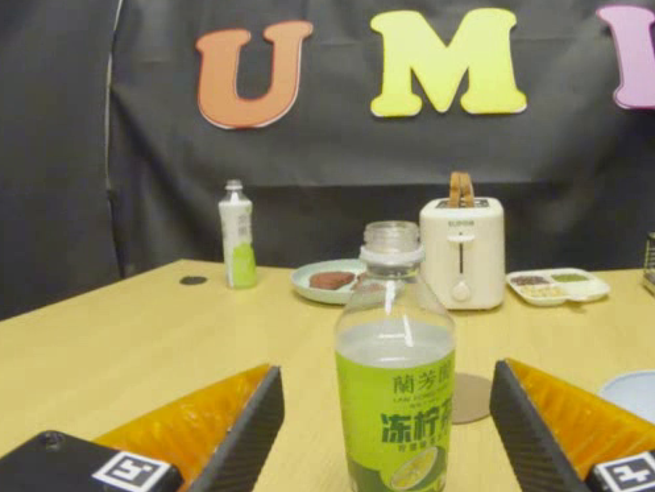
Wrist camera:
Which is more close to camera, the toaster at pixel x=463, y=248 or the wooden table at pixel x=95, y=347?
The wooden table
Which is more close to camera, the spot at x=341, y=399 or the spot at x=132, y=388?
The spot at x=341, y=399
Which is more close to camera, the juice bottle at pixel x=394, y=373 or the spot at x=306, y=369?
The juice bottle at pixel x=394, y=373
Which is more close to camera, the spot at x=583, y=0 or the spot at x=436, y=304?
The spot at x=436, y=304
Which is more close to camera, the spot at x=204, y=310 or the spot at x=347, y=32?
The spot at x=204, y=310
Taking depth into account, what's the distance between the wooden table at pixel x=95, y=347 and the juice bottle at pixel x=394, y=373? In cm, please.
42.5 cm
